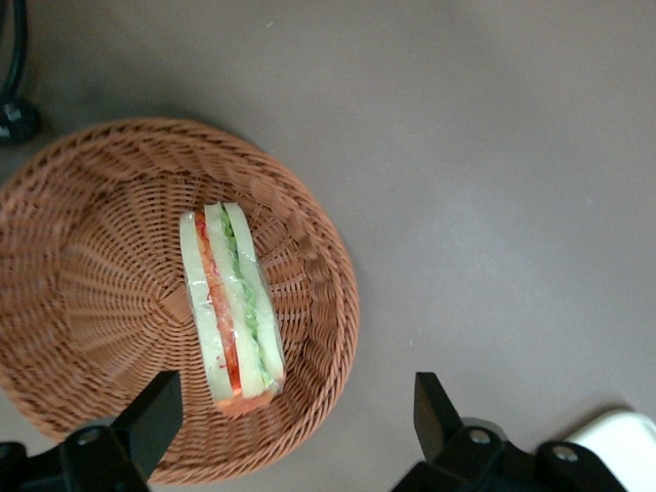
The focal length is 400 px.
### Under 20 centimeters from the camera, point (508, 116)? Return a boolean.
false

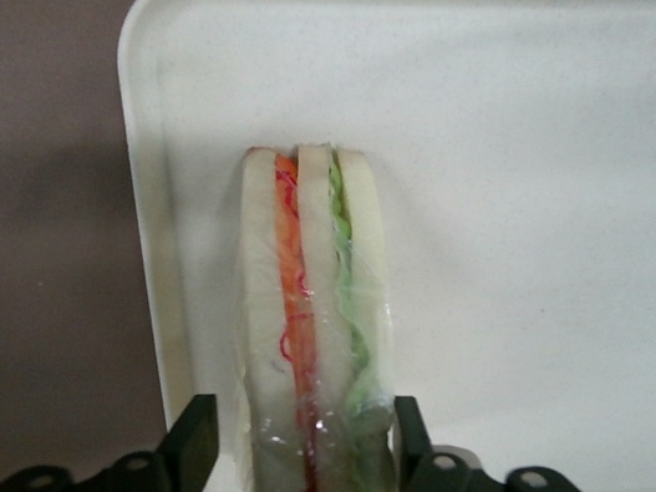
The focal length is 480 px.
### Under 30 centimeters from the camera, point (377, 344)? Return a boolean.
true

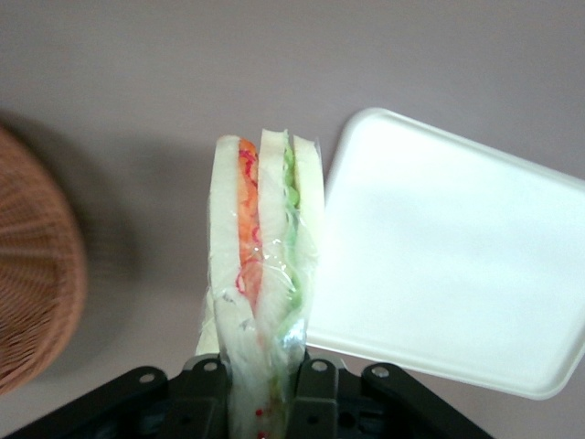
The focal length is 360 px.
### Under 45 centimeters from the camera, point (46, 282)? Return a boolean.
true

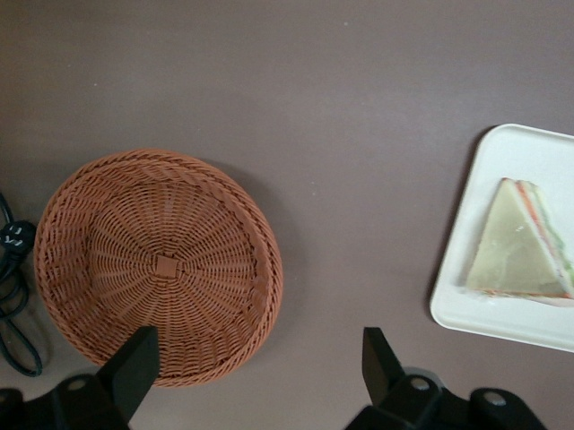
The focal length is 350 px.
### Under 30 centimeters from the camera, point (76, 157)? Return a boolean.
false

